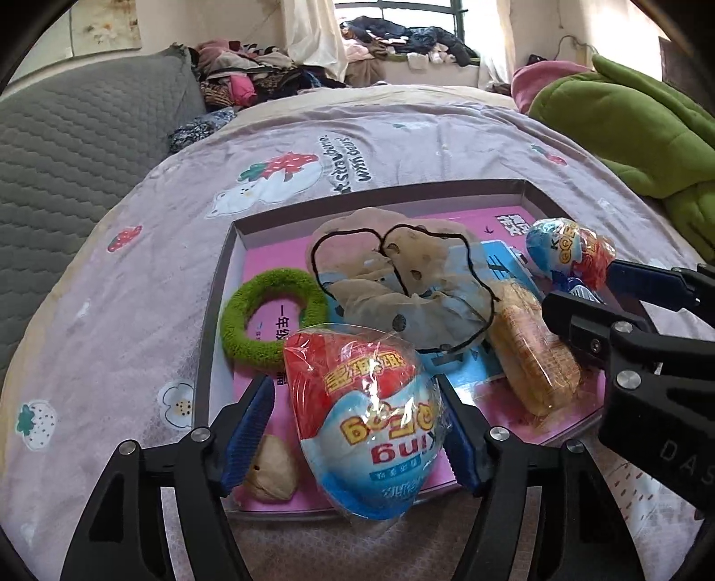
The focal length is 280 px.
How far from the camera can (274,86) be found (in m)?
1.173

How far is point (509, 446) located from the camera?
65mm

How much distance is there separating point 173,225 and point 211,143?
0.437 metres

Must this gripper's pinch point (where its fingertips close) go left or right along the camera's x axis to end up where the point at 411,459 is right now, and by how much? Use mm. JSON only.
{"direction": "right", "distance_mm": 18}

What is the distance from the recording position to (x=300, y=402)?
8.8cm

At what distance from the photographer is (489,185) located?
234 millimetres

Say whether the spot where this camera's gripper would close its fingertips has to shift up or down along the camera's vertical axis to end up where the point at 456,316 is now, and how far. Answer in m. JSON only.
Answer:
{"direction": "up", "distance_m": 0.030}

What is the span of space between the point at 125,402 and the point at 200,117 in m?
1.259

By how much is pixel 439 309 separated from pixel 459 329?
0.049 feet

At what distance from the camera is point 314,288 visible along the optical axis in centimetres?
17.6

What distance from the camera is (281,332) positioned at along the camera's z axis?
0.180 metres

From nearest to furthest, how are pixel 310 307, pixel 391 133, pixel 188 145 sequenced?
pixel 310 307 → pixel 391 133 → pixel 188 145

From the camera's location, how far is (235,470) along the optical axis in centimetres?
6.9

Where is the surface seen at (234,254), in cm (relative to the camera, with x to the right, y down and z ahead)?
(-10.0, -4.4, 21.5)

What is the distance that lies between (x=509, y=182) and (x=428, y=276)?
183mm

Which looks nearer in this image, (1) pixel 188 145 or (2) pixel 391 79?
(1) pixel 188 145

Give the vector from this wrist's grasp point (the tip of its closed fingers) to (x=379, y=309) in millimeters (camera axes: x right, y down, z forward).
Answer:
(13, -33, 10)

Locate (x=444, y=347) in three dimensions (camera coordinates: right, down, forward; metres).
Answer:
(0.047, 0.021, 0.137)

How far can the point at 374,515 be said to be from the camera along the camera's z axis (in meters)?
0.073

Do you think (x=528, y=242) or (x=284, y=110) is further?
(x=284, y=110)

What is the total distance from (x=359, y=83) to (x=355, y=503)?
2.566 metres

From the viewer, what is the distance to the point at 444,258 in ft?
0.480

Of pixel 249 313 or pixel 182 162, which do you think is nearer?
pixel 249 313

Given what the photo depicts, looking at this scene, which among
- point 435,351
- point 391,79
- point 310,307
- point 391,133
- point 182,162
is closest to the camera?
point 435,351

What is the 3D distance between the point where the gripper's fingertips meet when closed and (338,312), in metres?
0.042

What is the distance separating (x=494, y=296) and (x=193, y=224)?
32.2 cm

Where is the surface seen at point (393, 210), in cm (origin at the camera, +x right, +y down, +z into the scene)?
(3.7, -8.7, 23.8)
